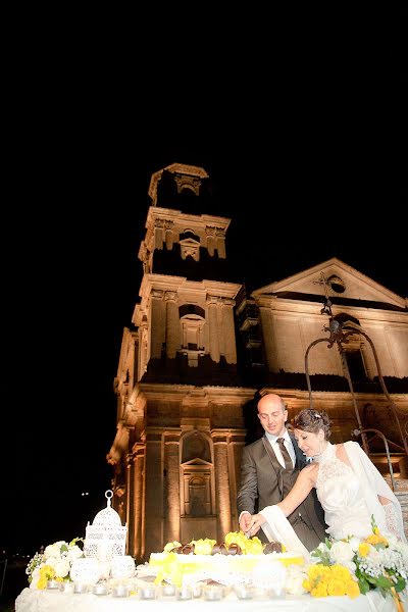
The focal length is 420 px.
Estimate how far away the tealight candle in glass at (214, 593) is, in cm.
268.6
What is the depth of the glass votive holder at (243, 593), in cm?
272.7
